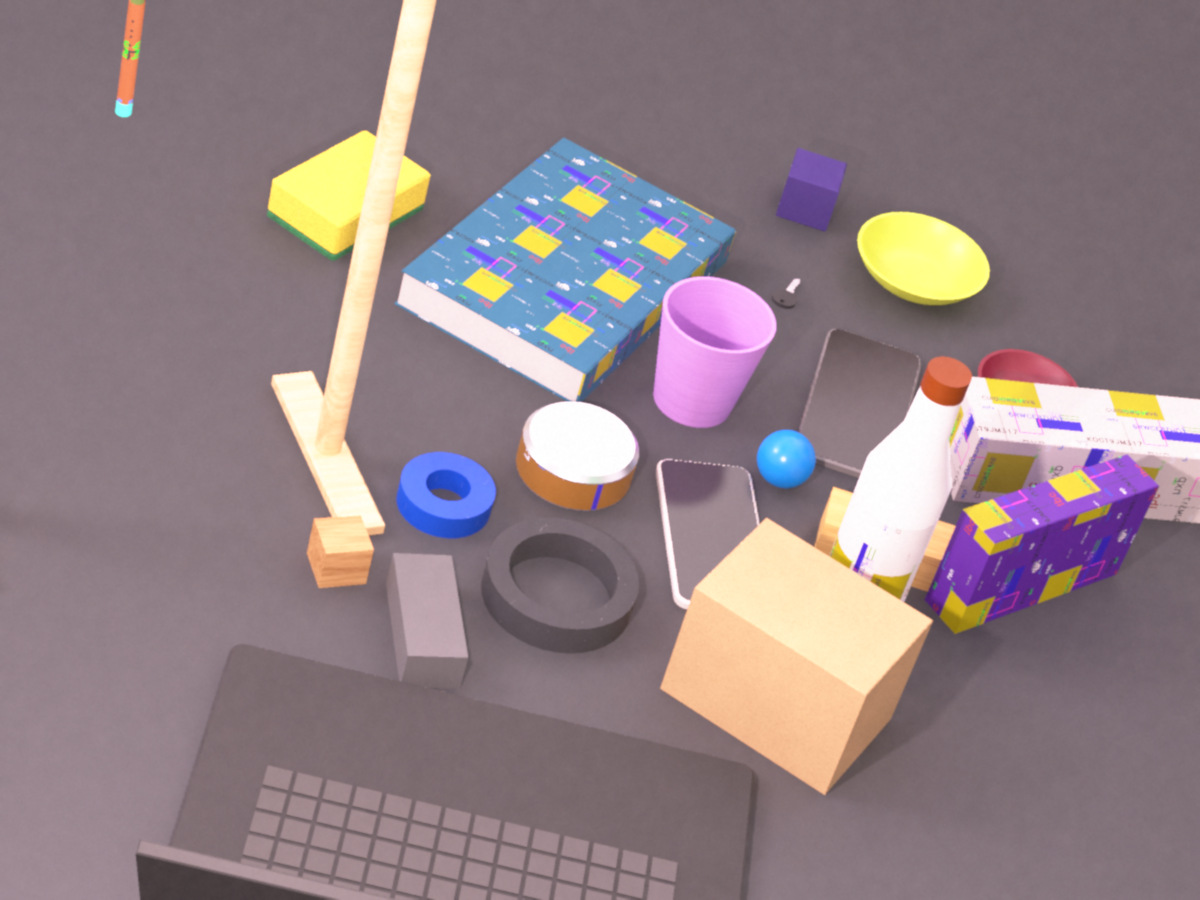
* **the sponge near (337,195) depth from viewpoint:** 2.1 m
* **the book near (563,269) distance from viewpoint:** 2.1 m
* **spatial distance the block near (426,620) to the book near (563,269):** 0.4 m
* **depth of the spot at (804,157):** 2.3 m
